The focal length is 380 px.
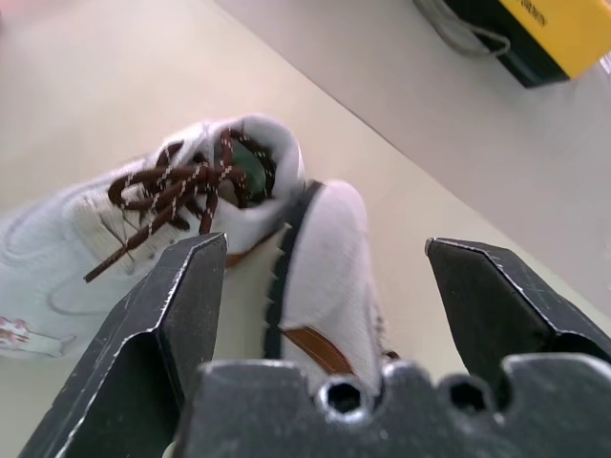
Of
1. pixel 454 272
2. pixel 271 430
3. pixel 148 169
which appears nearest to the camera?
pixel 271 430

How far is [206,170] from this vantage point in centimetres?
15.4

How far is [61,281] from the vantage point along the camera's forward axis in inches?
6.03

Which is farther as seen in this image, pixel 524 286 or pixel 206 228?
pixel 206 228

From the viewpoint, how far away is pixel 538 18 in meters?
0.287

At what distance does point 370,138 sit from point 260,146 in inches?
4.25

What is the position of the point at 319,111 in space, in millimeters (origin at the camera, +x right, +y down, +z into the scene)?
(12, -77, 247)

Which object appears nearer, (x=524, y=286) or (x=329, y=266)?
(x=524, y=286)

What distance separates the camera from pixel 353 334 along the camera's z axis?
0.529ft

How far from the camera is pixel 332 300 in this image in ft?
0.538

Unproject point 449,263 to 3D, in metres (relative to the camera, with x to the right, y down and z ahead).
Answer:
(0.037, 0.009, 0.094)

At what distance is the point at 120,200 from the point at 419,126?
0.216 meters

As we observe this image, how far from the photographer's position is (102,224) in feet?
0.490

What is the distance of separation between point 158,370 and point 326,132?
205 millimetres

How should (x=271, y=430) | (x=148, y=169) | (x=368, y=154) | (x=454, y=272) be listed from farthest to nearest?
(x=368, y=154) → (x=148, y=169) → (x=454, y=272) → (x=271, y=430)

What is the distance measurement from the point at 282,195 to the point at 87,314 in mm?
100

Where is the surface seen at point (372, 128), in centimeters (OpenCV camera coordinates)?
(5.0, -7.0, 26.1)

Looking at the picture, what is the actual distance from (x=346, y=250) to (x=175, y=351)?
0.373 ft

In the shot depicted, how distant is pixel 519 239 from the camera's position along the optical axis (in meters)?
0.290

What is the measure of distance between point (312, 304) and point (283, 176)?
6.1 centimetres

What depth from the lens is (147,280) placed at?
71 millimetres

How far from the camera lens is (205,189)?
0.153 meters

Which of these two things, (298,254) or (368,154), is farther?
(368,154)
